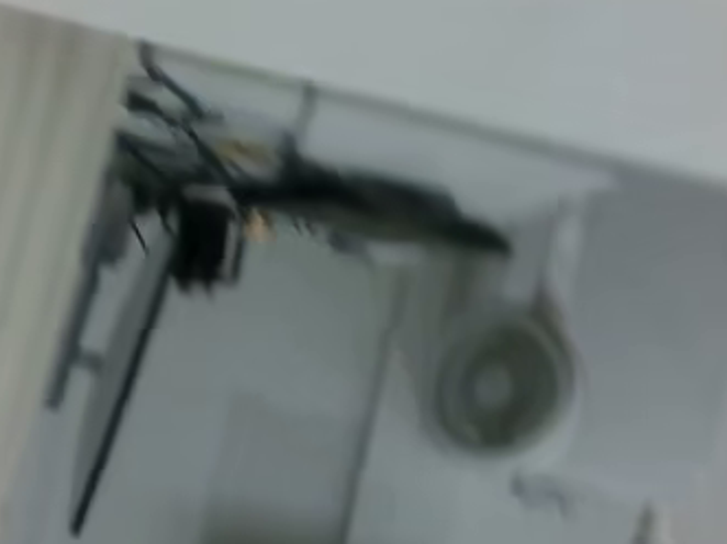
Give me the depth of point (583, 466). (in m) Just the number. 3.01
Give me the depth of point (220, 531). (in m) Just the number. 3.27
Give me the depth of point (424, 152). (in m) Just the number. 1.32
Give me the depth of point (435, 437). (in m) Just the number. 3.04
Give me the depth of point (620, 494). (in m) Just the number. 3.04
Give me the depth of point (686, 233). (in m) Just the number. 3.01
